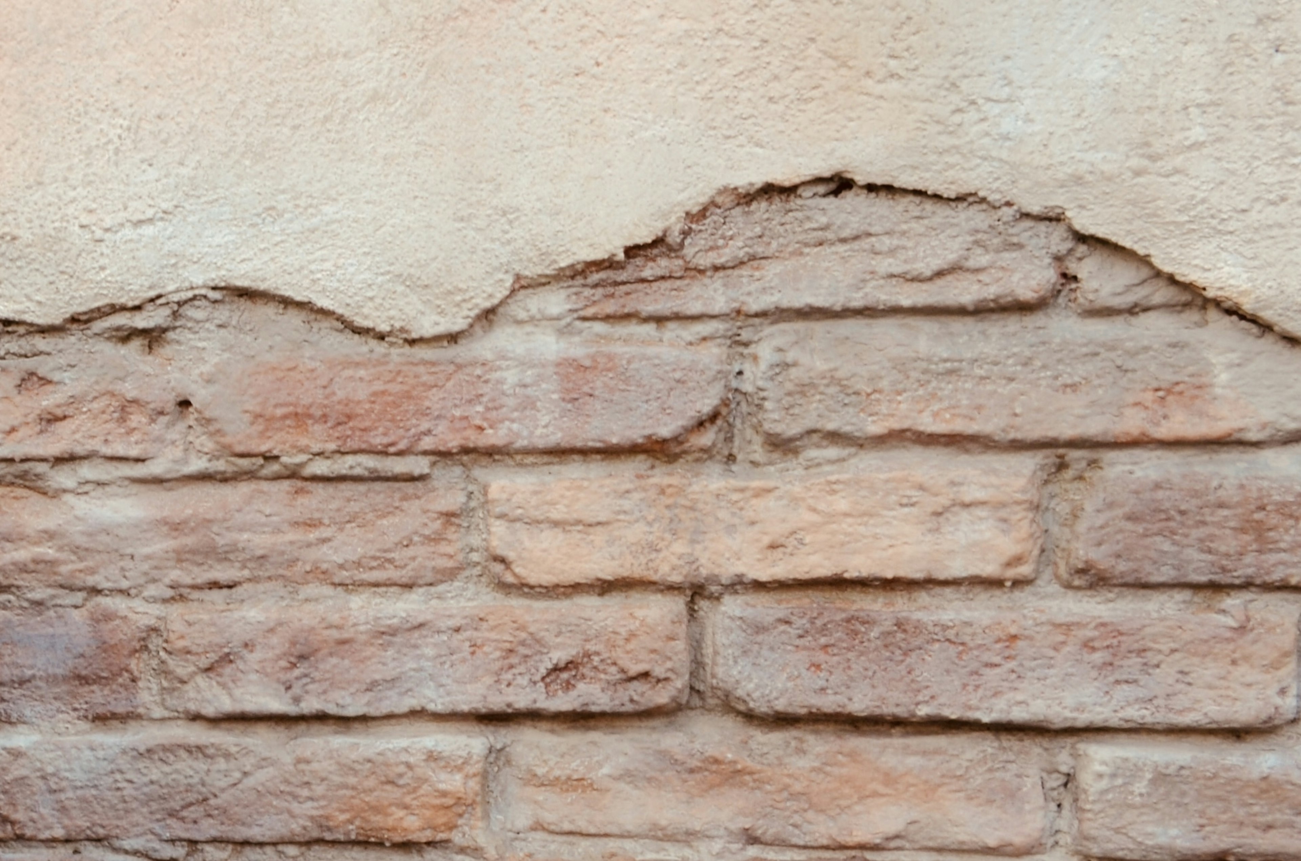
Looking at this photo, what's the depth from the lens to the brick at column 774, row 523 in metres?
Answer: about 0.615 m
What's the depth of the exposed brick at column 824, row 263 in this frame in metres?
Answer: about 0.611 m
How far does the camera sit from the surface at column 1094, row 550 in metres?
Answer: about 0.605 m
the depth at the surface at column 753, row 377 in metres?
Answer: about 0.617 m
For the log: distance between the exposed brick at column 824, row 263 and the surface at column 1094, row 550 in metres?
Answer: about 0.174 m
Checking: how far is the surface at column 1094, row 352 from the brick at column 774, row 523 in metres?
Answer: about 0.159 m
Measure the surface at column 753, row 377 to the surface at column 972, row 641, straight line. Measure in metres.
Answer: about 0.152 m
